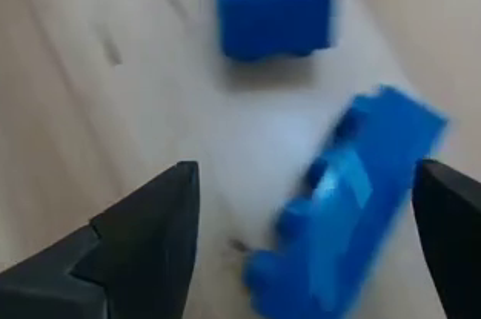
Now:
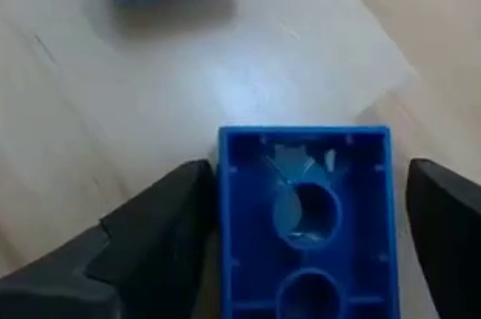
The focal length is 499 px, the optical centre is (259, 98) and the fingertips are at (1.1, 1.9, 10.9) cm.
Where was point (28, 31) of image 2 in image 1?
[168, 75]
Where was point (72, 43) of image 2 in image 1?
[197, 87]
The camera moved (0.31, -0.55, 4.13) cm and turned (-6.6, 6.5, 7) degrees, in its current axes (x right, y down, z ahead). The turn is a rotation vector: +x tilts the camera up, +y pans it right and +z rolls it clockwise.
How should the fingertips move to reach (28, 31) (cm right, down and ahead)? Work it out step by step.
Same point in image 1: (168, 75)
Lens distortion: small
Without the rotation = (168, 75) rotated by (6.6, -6.5, -7) degrees = (101, 31)
Shift in x = 101 - 28 = 73 px
Pixels from centre = 101 - 259 = -158 px
Depth = (focal length · move right - pixels from centre · move ahead) / shift = (499 · 0.31 - (-158) · 4.13) / 73 = (154.69 - (-652.54)) / 73 = 807.23 / 73 = 11.1 cm
Right of the camera = (x - centre x) · depth / focal length = (28 - 259) · 11.1 / 499 = -5.1 cm
Down from the camera = (y - centre y) · depth / focal length = (31 - 98) · 11.1 / 499 = -1.5 cm
Offset = (right, down, depth) - fingertips = (-5.1, -1.5, 11.1) - (1.1, 1.9, 10.9) = (-6.2, -3.4, 0.2) cm
Between the fingers? no
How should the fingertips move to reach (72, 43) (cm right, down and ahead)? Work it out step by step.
Same point in image 1: (197, 87)
Lens distortion: small
Without the rotation = (197, 87) rotated by (6.6, -6.5, -7) degrees = (133, 40)
Shift in x = 133 - 72 = 61 px
Pixels from centre = 133 - 259 = -126 px
Depth = (focal length · move right - pixels from centre · move ahead) / shift = (499 · 0.31 - (-126) · 4.13) / 61 = (154.69 - (-520.38)) / 61 = 675.07 / 61 = 11.1 cm
Right of the camera = (x - centre x) · depth / focal length = (72 - 259) · 11.1 / 499 = -4.2 cm
Down from the camera = (y - centre y) · depth / focal length = (43 - 98) · 11.1 / 499 = -1.2 cm
Offset = (right, down, depth) - fingertips = (-4.2, -1.2, 11.1) - (1.1, 1.9, 10.9) = (-5.3, -3.1, 0.2) cm
Between the fingers? no
